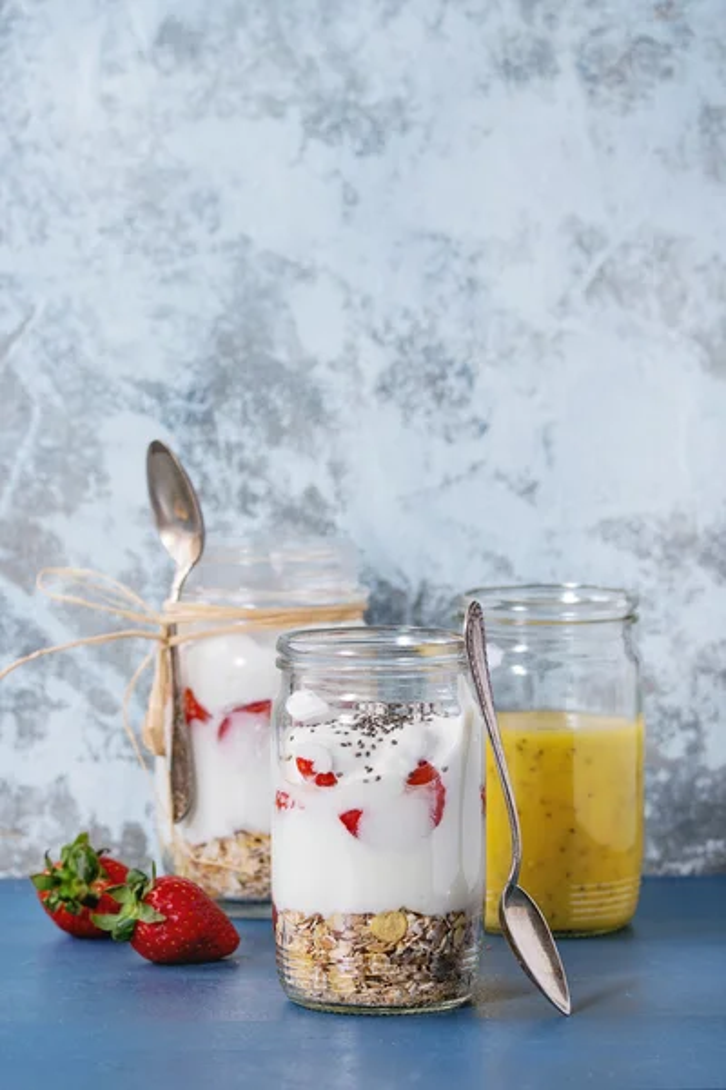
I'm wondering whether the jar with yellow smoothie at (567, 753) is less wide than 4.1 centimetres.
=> no
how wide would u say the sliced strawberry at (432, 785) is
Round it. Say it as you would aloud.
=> one centimetre
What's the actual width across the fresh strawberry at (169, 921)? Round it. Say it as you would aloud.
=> three centimetres
